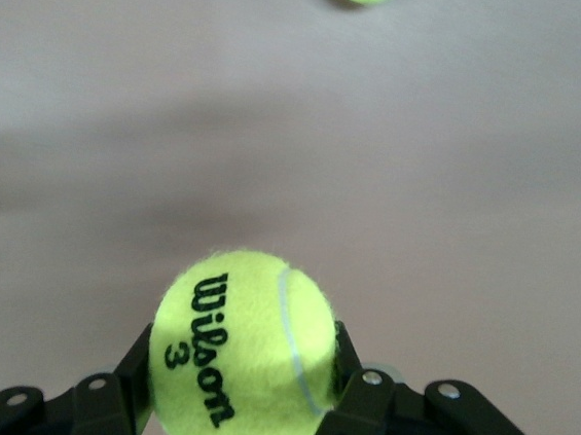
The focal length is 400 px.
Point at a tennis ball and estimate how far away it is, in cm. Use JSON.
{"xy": [243, 348], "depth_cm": 11.5}
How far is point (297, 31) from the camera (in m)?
0.337
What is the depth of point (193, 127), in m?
0.364
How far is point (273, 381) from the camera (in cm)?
11.4
